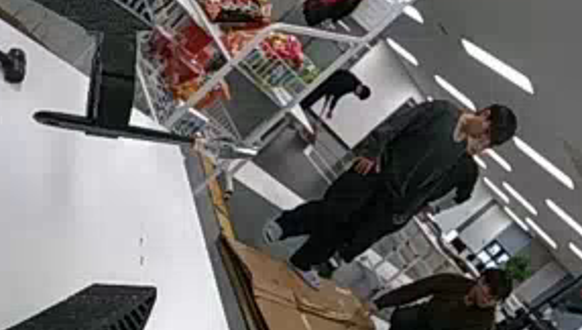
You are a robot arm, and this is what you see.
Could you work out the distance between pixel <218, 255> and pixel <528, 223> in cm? The distance separating pixel <218, 255> and pixel <528, 223> is roughly 628 cm.
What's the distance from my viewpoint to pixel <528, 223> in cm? Pixel <528, 223> sits 699 cm from the camera.
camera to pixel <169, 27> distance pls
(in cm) The z-distance from the camera to pixel <169, 27> is 165 cm.
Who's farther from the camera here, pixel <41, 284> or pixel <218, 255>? Between pixel <41, 284> and pixel <218, 255>, the greater distance from the camera belongs to pixel <218, 255>.
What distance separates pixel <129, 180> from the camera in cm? From the viewpoint of this photo, pixel <129, 180> is 71 cm away.
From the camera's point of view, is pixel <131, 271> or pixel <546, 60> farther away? Between pixel <546, 60> and pixel <131, 271>, the object deeper in the scene is pixel <546, 60>.
